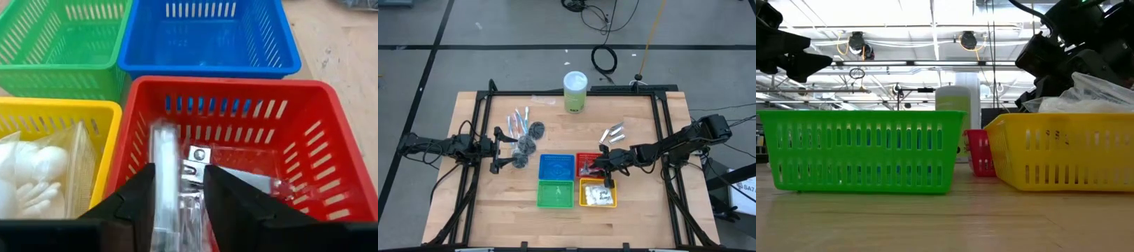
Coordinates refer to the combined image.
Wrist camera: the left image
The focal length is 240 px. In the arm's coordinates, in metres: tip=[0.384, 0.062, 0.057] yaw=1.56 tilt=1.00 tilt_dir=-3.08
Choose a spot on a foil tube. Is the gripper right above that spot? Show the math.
Foil tube: pixel (164, 174)
Spot straight below the gripper: (179, 193)
Gap right in the image ≈ -0.008 m
Gap up in the image ≈ 0.010 m
Image right, in the arm's axes = (cos(yaw), sin(yaw)) = (cos(1.56), sin(1.56)) = (0.011, 1.000)
Image up, in the arm's axes = (-sin(yaw), cos(yaw)) = (-1.000, 0.011)
Move = gap right * image right + gap up * image up = -0.008 * (0.011, 1.000) + 0.010 * (-1.000, 0.011) = (-0.010, -0.008) m
Target = tip + move = (0.384, 0.062) + (-0.010, -0.008) = (0.374, 0.054) m
Length of the move = sqrt((-0.010)^2 + (-0.008)^2) = 0.013 m
Lined up (within 0.02 m)? 0.013 < 0.02, so yes
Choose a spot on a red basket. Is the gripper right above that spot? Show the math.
Red basket: pixel (329, 109)
Spot straight below the gripper: (179, 193)
Gap right in the image ≈ 0.079 m
Gap up in the image ≈ 0.033 m
Image right, in the arm's axes = (cos(yaw), sin(yaw)) = (cos(1.56), sin(1.56)) = (0.011, 1.000)
Image up, in the arm's axes = (-sin(yaw), cos(yaw)) = (-1.000, 0.011)
Move = gap right * image right + gap up * image up = 0.079 * (0.011, 1.000) + 0.033 * (-1.000, 0.011) = (-0.032, 0.079) m
Target = tip + move = (0.384, 0.062) + (-0.032, 0.079) = (0.352, 0.141) m
Length of the move = sqrt((-0.032)^2 + 0.079^2) = 0.085 m
Lined up (within 0.02 m)? 0.085 >= 0.02, so no
